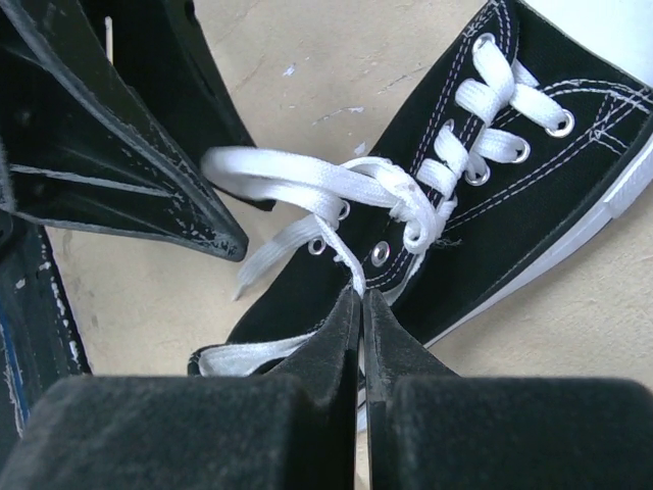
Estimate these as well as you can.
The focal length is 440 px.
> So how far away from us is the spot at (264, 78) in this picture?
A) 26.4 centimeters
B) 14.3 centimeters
A)
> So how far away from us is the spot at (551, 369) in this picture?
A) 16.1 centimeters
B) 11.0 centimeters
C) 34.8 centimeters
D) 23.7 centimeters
A)
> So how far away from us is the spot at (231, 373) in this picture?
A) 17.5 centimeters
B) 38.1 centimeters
A)
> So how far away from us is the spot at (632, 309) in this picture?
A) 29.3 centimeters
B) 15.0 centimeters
B)
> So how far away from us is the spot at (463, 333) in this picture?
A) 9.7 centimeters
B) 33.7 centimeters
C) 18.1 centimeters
C)
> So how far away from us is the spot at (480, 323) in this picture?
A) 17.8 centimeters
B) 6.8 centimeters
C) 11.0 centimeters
A)
